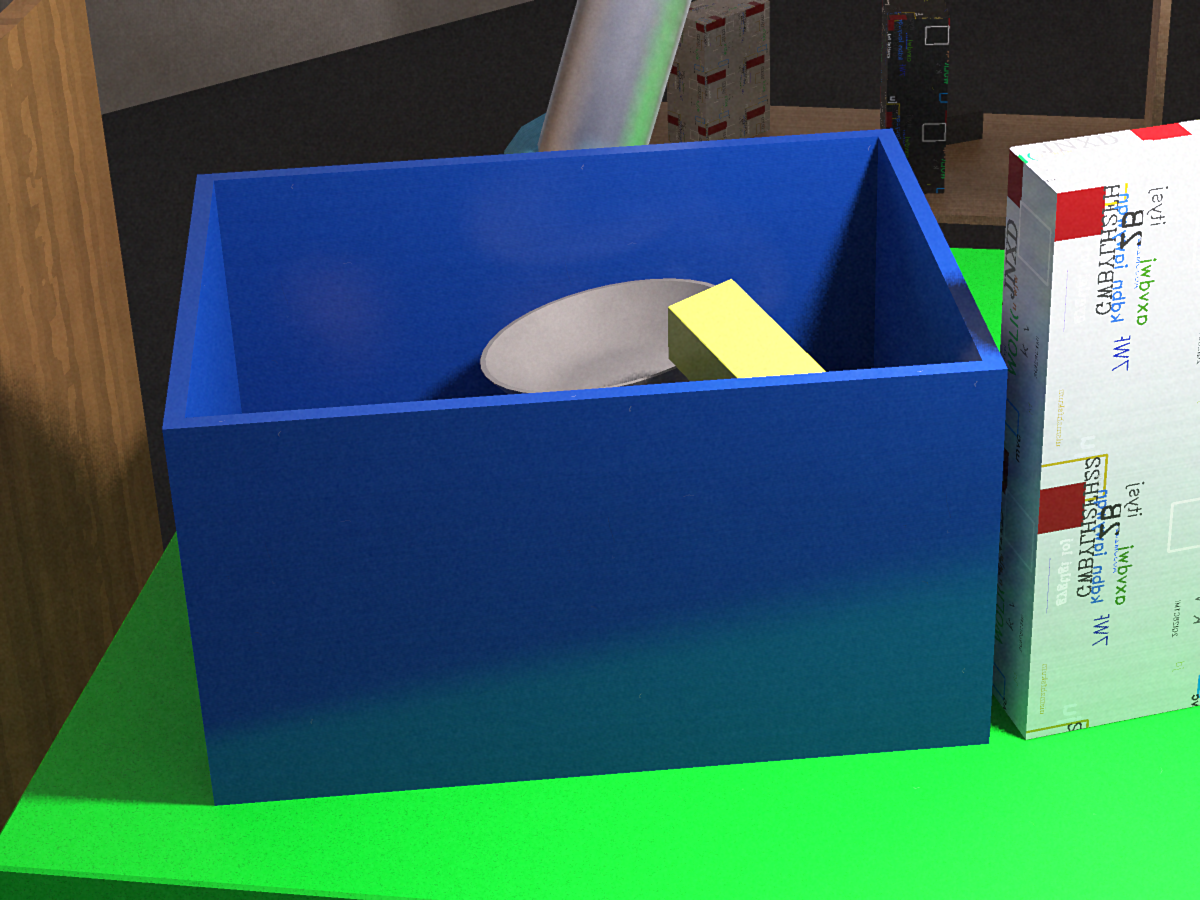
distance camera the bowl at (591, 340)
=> 1.46m
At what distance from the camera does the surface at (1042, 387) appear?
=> 1.22m
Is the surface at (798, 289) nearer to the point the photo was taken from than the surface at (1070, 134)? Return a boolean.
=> True
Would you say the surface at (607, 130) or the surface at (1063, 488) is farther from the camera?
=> The surface at (607, 130)
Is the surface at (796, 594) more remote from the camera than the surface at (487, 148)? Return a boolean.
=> False
